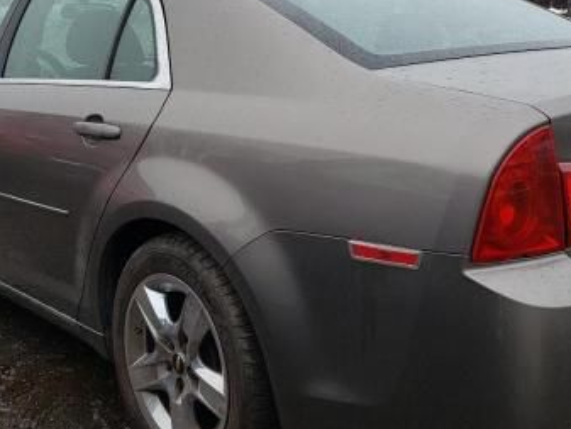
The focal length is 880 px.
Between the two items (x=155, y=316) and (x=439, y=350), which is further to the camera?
(x=155, y=316)

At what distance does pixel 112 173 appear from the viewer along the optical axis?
103 inches

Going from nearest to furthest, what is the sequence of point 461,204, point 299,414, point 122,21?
point 461,204
point 299,414
point 122,21

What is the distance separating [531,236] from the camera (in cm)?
191

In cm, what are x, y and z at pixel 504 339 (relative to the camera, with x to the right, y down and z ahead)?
(46, 26, 184)

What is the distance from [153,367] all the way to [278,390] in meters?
0.57

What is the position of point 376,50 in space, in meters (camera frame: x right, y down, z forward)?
(0.25, -0.44, 2.35)

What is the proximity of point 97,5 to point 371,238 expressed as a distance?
5.05ft

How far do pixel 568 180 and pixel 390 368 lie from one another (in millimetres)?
579

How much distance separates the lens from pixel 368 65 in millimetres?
2240

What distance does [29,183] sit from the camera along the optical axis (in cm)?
301

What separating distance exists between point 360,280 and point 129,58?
1.20 meters

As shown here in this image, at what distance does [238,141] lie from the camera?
229 centimetres

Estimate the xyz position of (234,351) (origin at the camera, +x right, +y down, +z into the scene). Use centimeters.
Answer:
(-13, 35, 229)

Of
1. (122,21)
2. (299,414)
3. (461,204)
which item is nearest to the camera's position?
(461,204)

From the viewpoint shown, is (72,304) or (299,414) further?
(72,304)

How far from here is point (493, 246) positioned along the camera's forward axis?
1881 millimetres

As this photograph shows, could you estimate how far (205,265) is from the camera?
92.4 inches

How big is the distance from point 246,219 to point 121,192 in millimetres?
534

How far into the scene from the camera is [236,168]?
2.27 meters

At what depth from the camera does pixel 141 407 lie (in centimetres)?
270

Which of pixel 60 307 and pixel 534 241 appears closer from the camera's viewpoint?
pixel 534 241

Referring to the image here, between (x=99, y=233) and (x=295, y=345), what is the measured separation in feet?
2.79
